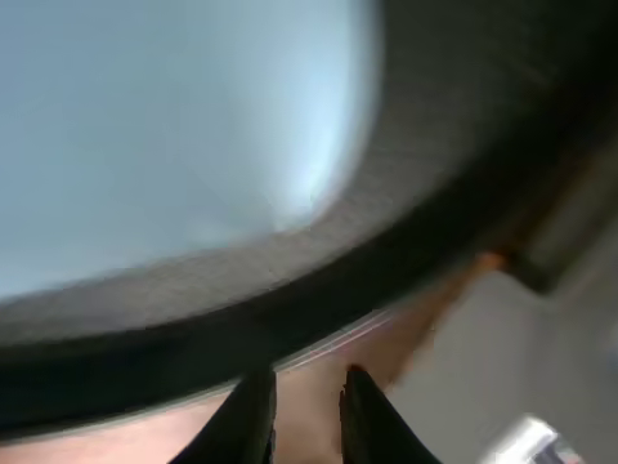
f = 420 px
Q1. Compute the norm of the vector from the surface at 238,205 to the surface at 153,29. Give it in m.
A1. 0.053m

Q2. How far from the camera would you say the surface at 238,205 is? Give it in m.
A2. 0.128m

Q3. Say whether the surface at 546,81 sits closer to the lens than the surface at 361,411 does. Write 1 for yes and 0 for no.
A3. 0

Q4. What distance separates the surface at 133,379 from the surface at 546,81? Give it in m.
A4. 0.176m

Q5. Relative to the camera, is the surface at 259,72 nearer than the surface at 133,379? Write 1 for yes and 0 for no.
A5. 1

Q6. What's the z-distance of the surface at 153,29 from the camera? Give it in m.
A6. 0.094m

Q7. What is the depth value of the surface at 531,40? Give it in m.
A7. 0.134m

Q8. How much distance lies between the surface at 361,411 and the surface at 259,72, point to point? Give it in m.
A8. 0.084m

